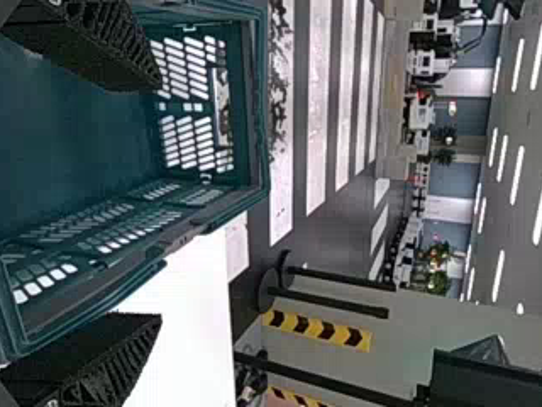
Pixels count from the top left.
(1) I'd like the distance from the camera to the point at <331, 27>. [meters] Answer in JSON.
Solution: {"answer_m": 3.30}
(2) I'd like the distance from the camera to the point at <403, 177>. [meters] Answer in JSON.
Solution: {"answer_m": 6.33}
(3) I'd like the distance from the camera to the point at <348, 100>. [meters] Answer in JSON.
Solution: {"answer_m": 4.14}
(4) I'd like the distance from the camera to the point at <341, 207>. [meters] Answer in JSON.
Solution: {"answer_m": 4.49}
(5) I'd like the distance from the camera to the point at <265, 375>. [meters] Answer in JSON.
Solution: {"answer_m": 2.74}
